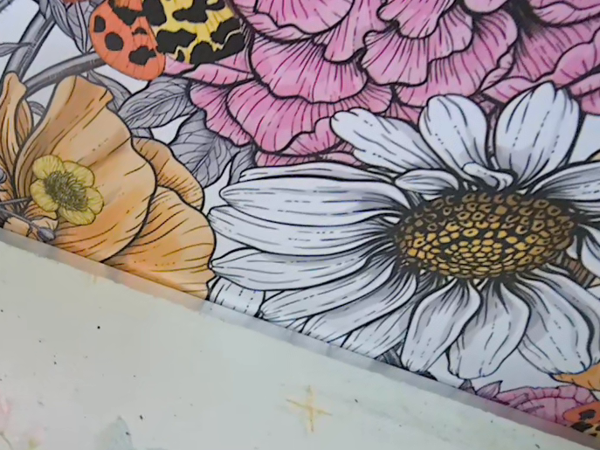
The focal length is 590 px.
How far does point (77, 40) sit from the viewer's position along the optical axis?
347 millimetres

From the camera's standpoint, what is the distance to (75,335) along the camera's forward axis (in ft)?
1.288

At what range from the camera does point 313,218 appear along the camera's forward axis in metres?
0.447

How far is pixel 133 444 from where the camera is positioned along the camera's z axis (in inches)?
14.32

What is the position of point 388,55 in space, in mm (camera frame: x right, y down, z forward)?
(43, -90, 377)

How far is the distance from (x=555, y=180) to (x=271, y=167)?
17.0cm

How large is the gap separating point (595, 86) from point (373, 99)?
0.368 ft

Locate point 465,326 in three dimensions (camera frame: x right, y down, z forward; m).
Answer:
(0.116, 0.075, 0.527)

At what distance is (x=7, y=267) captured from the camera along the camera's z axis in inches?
15.58

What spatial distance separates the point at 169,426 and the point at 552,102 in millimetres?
290

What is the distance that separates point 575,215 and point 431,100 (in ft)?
0.423

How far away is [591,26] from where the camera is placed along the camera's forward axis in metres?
0.378

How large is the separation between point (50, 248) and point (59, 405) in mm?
138

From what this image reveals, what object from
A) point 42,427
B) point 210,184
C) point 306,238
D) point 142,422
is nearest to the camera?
point 42,427

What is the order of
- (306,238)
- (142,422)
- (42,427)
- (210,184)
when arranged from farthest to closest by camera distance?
(306,238), (210,184), (142,422), (42,427)

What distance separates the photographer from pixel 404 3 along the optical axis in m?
0.358

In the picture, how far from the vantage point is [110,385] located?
1.253ft

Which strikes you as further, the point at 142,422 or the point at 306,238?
the point at 306,238

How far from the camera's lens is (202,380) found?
42.6cm

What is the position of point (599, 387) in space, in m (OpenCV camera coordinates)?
(0.225, 0.126, 0.585)

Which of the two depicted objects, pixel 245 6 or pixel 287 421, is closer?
pixel 245 6

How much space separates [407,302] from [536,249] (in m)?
0.089

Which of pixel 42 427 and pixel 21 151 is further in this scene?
pixel 21 151
